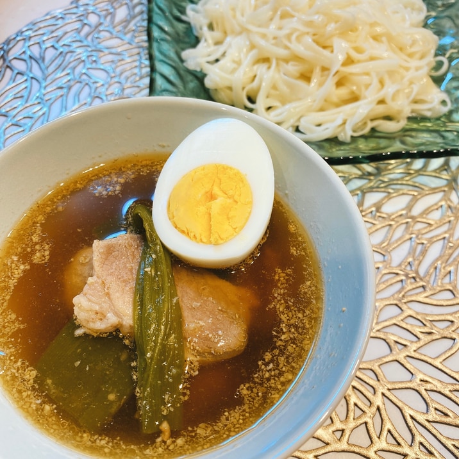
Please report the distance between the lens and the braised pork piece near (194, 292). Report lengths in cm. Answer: 22.4 centimeters
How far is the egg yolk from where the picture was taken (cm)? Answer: 22.6 centimeters
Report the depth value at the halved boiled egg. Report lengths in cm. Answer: 22.9 centimeters
